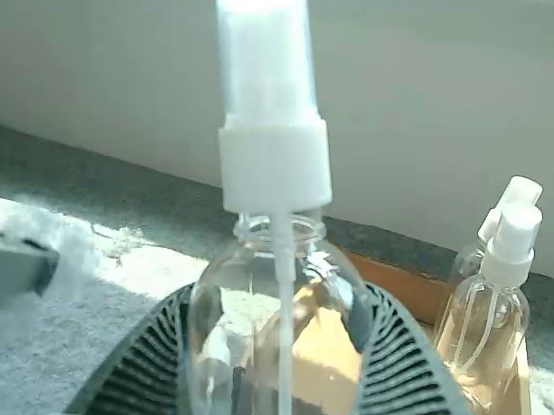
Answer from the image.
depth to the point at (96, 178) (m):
0.543
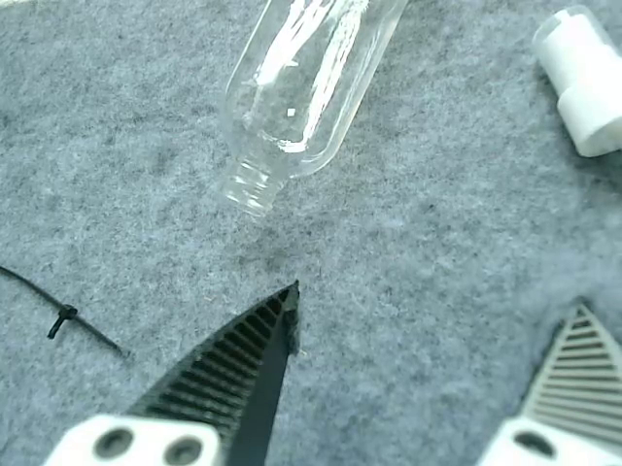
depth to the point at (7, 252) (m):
0.195
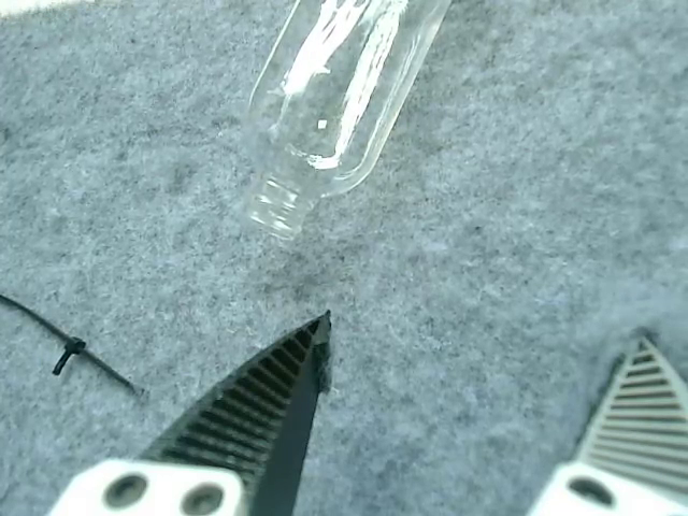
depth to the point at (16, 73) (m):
0.229
